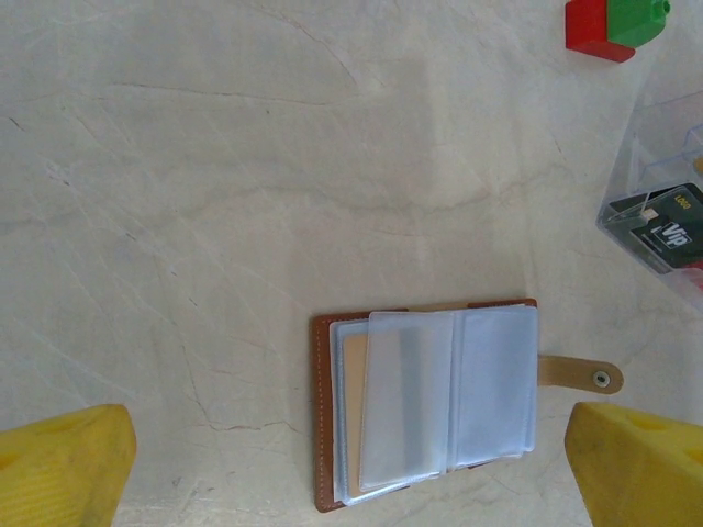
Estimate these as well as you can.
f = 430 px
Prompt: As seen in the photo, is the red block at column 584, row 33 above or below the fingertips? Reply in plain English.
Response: In the photo, the red block at column 584, row 33 is above the fingertips.

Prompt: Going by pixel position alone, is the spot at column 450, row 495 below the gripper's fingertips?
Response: Yes.

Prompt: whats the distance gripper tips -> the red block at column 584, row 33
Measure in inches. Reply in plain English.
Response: About 13.0 inches straight-line.

